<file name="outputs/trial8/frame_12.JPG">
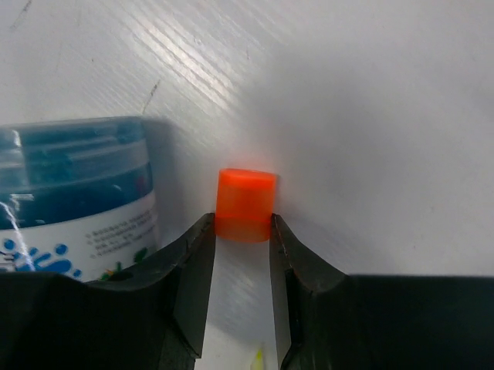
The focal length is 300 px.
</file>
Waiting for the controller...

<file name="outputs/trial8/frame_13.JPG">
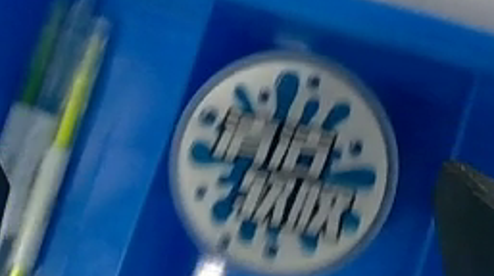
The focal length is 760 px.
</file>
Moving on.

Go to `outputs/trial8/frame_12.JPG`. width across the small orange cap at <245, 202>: 2.6 centimeters
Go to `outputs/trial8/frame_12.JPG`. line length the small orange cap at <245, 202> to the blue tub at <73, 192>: 6.9 centimeters
